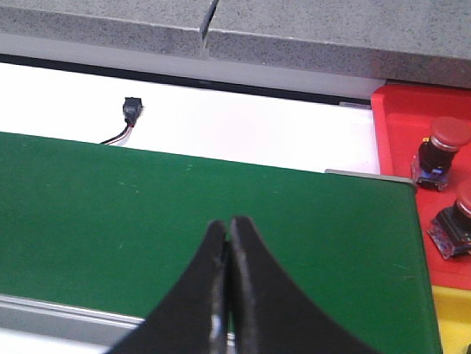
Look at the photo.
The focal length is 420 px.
* **lateral move to align with the green belt @ (124,216):** Left: 87 mm.
* **jaw alignment to the yellow tray @ (453,319):** Right: 185 mm / down: 196 mm.
* **camera-to-yellow tray @ (453,319) distance:** 356 mm.
* **forward distance from the fingertips along the approach axis to the green belt @ (124,216):** 202 mm.
